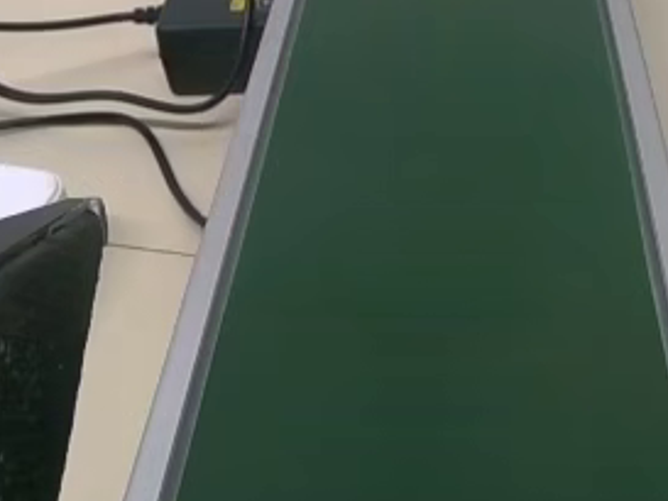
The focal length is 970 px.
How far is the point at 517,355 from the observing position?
171 mm

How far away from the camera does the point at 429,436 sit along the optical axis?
162mm

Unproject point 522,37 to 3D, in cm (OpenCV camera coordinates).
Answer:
(4.9, -5.5, 24.5)

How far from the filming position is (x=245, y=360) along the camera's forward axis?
17.5cm

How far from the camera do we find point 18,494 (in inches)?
3.13

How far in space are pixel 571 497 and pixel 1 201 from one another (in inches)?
8.26

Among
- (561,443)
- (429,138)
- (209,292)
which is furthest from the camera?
(429,138)

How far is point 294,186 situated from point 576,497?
8.9 centimetres

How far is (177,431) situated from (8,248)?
0.291 ft

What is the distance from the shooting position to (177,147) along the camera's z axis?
34.6 centimetres

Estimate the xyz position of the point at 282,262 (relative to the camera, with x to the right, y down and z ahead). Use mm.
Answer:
(-10, 2, 191)

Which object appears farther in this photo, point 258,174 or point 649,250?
point 258,174

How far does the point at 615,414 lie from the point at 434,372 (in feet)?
0.10

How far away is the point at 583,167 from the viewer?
20.4 cm

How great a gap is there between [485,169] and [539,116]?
22 millimetres

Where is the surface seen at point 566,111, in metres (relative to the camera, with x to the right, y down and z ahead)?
(0.053, -0.032, 0.218)

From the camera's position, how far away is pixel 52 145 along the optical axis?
352 millimetres

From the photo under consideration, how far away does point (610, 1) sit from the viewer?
250mm

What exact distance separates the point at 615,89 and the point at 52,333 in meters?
0.17

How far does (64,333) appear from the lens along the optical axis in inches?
3.60

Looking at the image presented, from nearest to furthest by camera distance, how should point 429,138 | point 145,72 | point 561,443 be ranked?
point 561,443
point 429,138
point 145,72

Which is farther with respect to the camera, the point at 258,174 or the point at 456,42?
the point at 456,42

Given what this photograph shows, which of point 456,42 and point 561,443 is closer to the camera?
point 561,443
